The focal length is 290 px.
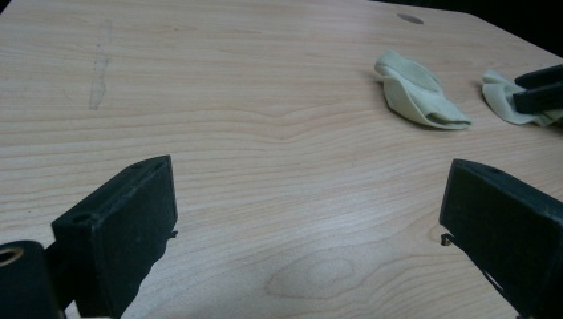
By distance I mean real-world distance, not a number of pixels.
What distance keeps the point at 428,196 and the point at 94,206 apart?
0.183 metres

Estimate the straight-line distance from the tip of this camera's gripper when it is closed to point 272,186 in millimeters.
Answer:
54

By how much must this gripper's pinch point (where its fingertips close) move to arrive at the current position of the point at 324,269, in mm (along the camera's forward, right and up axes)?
(21, 10, -43)

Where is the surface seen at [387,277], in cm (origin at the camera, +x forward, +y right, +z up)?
(13.7, 5.0, -5.6)

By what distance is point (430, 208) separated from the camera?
0.177 m

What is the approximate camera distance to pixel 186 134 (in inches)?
7.19

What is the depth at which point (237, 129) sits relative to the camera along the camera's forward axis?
0.643 ft

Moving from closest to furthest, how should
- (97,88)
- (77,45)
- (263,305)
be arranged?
(263,305) → (97,88) → (77,45)

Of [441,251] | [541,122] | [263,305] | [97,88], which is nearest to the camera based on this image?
[263,305]

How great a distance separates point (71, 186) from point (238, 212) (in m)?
0.082

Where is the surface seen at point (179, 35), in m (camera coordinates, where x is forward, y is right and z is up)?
(0.288, -0.102, 0.125)

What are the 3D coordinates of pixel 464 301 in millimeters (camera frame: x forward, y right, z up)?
(136, 87, -67)

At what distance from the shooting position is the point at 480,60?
0.420 m

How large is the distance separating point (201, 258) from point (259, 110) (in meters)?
0.123

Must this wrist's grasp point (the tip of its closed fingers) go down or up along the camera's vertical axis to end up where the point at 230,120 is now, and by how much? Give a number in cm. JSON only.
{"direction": "up", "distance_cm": 3.5}

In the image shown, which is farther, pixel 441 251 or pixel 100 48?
pixel 100 48

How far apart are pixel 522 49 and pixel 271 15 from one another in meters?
0.465

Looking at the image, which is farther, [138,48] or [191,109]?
[138,48]

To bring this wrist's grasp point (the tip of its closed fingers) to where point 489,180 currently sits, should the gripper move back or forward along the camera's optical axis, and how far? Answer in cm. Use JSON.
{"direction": "back", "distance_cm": 3.9}

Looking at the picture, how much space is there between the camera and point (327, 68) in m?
0.297

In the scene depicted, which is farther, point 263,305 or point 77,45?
point 77,45

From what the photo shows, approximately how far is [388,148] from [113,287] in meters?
0.195

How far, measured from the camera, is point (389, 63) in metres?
0.275

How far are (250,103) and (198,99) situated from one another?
3.9 cm

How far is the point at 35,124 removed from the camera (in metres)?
0.164

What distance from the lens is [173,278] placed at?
0.118m

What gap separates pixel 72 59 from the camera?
8.69 inches
